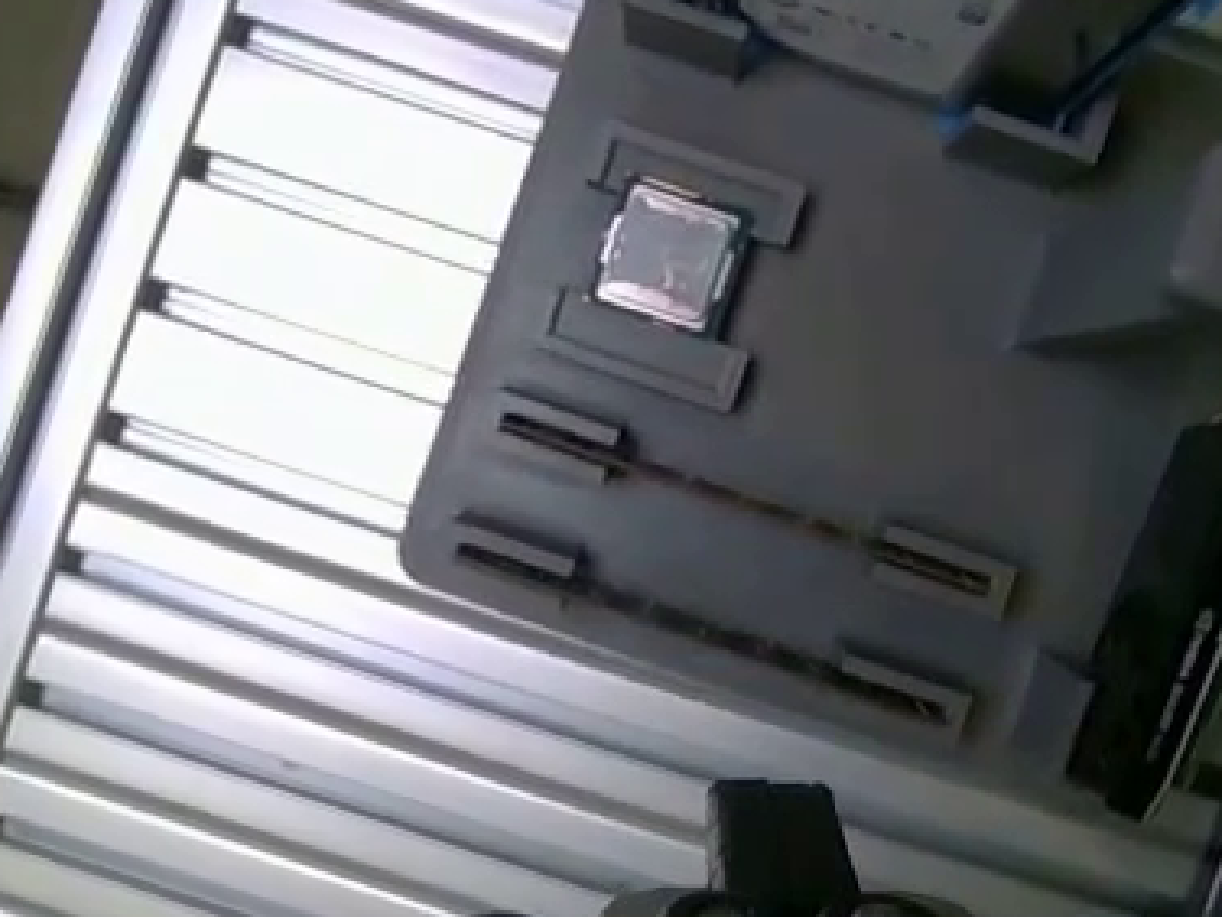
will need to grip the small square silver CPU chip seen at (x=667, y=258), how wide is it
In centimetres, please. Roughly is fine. ~4 centimetres
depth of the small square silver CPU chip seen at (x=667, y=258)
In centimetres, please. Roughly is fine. ~34 centimetres
